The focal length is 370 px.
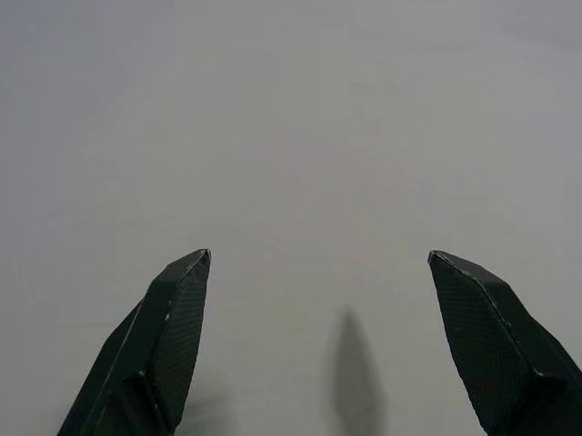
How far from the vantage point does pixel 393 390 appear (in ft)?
0.398

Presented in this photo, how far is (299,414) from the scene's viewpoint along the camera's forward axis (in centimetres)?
11.8

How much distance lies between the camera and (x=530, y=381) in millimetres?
63

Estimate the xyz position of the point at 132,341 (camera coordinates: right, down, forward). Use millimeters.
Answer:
(-30, 24, 67)

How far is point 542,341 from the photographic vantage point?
67 mm

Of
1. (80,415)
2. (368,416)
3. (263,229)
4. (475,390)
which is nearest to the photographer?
(80,415)

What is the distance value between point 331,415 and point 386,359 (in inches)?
1.05

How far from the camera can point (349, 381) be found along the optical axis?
125mm

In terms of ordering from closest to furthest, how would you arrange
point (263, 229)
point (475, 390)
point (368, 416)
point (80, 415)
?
point (80, 415)
point (475, 390)
point (368, 416)
point (263, 229)

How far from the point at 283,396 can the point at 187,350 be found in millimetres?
54

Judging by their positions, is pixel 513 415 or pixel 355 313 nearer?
pixel 513 415

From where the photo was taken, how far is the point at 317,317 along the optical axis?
13.9cm

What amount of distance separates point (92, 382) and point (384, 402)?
92 mm

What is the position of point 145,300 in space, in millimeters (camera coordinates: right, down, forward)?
(-30, 18, 75)

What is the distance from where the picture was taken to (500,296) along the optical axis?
76 millimetres

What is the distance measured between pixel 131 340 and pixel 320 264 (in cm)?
9.4

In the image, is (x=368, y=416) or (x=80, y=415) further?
(x=368, y=416)

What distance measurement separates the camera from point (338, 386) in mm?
124

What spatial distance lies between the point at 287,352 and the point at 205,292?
0.047 metres

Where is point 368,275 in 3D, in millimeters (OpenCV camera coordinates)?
(31, 26, 148)

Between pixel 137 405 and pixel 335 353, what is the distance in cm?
8.1

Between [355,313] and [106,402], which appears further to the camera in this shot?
[355,313]

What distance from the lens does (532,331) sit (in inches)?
2.72
